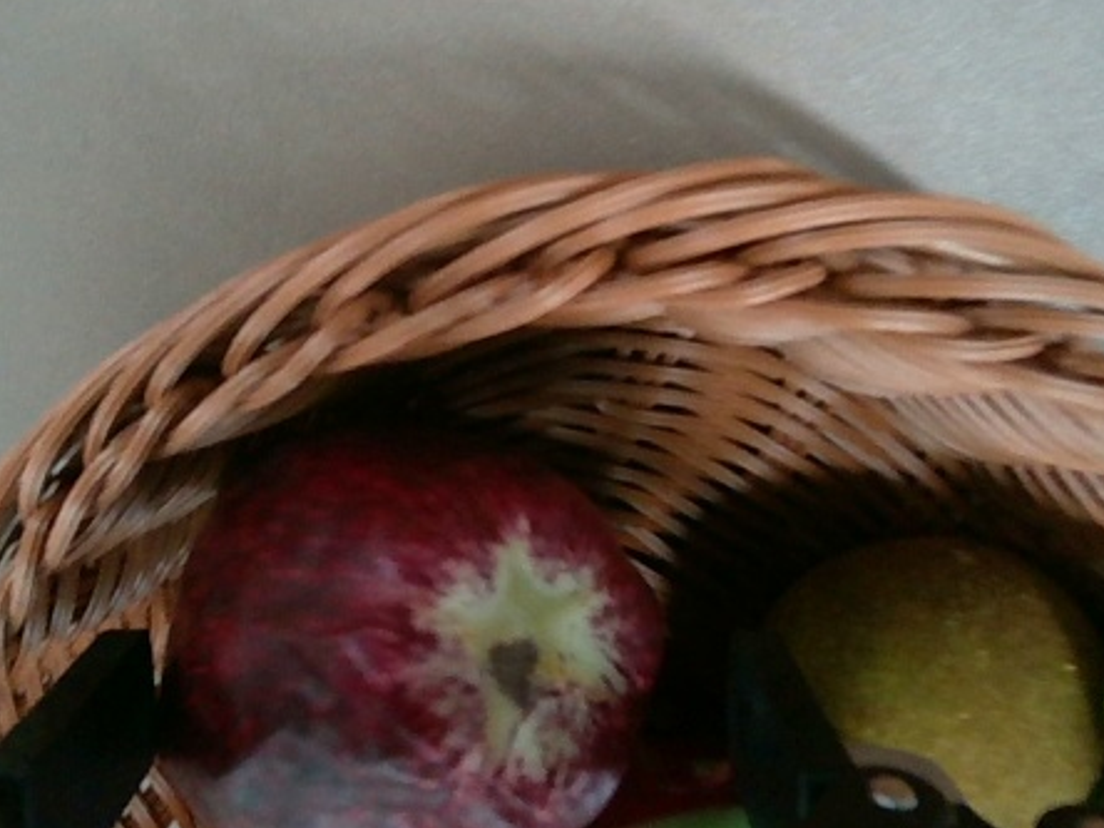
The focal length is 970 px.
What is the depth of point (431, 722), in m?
0.127
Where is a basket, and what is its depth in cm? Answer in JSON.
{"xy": [786, 366], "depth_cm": 17.0}
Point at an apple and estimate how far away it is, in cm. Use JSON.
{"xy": [416, 645], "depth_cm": 12.9}
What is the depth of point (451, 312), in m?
0.113
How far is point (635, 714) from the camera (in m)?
0.143
